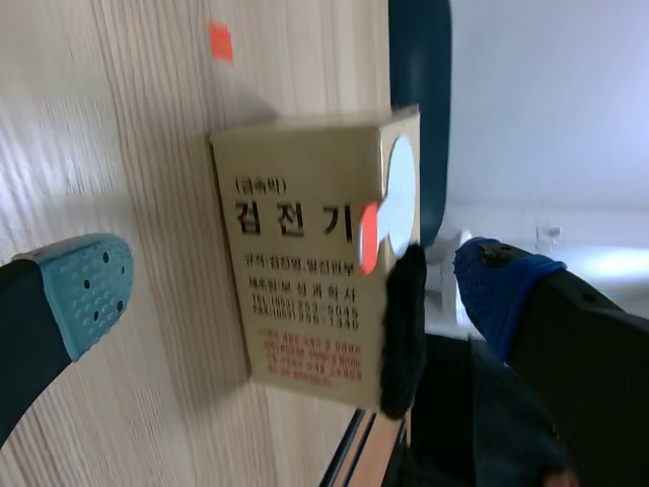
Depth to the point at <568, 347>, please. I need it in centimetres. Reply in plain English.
Roughly 7.4 cm.
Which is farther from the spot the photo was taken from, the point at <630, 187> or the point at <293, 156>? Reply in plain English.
The point at <630, 187> is more distant.
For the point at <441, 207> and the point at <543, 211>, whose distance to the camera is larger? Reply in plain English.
Looks like the point at <543, 211>.
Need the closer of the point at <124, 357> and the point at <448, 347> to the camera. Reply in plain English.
Pretty sure it's the point at <124, 357>.
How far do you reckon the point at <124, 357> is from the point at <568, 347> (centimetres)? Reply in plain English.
They're about 18.5 cm apart.
